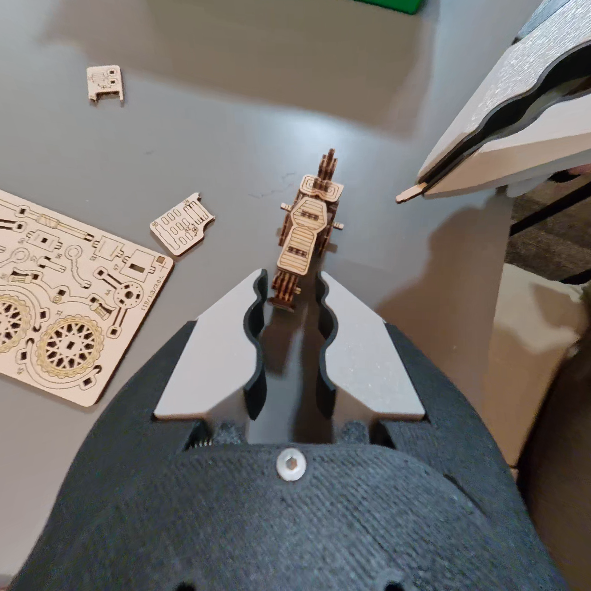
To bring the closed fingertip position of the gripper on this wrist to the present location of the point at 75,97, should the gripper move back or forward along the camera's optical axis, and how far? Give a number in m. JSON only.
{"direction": "forward", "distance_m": 0.022}

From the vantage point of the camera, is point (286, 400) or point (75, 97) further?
point (75, 97)

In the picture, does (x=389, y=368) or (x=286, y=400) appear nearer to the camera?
(x=389, y=368)

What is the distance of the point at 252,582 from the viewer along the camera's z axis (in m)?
0.037

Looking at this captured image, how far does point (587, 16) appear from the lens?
97 mm

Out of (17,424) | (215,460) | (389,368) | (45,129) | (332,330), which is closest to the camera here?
(215,460)

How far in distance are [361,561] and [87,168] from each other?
0.756 feet

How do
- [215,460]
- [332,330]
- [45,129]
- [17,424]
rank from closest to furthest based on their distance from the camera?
[215,460] → [332,330] → [17,424] → [45,129]

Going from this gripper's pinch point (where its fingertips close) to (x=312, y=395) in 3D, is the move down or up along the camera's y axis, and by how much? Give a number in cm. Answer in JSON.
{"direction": "down", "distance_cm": 7.2}

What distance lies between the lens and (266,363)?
0.477 feet

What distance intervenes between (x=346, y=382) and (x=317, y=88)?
0.740 feet

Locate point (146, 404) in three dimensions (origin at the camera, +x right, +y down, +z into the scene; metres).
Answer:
(-0.039, 0.029, 0.065)

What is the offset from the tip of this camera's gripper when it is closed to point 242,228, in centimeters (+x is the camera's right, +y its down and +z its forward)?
(-3.5, -3.0, 1.1)

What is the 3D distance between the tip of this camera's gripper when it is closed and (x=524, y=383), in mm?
222

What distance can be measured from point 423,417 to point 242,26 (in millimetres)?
298

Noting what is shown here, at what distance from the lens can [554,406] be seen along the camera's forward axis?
19.9cm

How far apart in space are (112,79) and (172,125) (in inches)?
2.18

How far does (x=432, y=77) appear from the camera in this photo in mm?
208

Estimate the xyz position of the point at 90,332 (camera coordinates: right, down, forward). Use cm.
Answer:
(-11.5, 2.1, 13.9)

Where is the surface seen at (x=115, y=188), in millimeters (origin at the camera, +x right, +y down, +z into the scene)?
(-118, -70, 162)

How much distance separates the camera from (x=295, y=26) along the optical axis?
208 mm

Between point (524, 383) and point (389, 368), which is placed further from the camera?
point (524, 383)

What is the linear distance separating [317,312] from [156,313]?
0.317 feet

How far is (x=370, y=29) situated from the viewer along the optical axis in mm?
214

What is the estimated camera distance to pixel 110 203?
160 mm

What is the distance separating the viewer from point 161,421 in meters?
0.062

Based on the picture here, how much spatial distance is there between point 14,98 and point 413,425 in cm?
30.0
